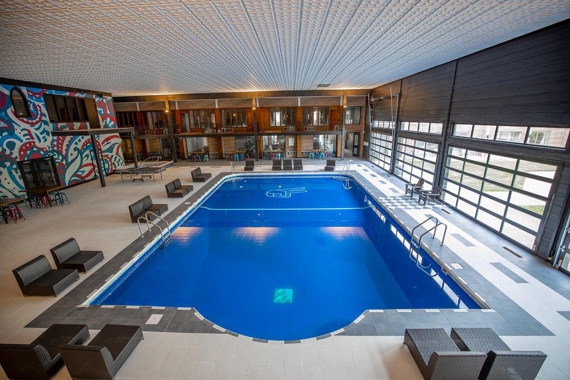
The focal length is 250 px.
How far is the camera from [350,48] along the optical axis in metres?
7.18

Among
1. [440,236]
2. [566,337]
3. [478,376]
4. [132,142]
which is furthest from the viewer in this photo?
[132,142]

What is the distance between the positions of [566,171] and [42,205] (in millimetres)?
17226

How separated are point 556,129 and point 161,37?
30.8ft

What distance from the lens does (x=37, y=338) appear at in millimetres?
3857

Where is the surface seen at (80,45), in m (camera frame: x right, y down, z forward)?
(-5.04, -3.55, 6.16)

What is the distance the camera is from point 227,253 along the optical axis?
24.4ft

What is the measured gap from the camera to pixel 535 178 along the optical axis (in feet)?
20.4

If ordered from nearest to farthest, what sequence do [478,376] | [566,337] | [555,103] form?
[478,376], [566,337], [555,103]

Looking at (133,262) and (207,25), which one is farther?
(133,262)

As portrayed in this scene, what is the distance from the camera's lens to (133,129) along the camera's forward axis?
1560cm

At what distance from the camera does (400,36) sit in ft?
20.3

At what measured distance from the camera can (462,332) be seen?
374 centimetres

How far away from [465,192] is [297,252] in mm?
6383

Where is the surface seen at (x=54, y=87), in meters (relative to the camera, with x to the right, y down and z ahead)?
(-11.08, -4.95, 12.00)

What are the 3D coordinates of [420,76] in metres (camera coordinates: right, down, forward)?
(6.24, -5.23, 11.51)

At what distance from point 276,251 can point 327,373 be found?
407 centimetres

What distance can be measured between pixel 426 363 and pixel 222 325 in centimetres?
347

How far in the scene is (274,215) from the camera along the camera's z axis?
396 inches

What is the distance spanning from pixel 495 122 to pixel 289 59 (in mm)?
6565

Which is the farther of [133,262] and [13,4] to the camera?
[133,262]

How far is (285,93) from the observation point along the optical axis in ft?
62.3

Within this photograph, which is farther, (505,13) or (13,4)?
(505,13)
